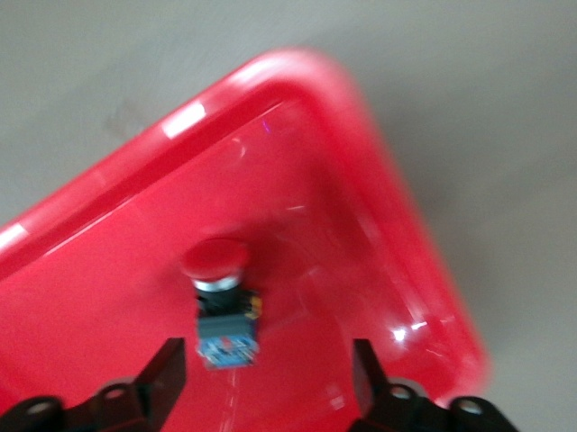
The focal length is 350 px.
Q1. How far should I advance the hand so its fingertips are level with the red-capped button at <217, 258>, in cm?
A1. Still 4.8 cm.

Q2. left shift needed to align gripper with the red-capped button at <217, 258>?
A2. yes

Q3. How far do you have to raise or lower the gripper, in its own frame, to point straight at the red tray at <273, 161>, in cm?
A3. It's 9.3 cm up.

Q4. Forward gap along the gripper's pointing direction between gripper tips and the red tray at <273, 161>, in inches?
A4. About 2.1 in.

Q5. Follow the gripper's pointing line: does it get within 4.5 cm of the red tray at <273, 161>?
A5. no

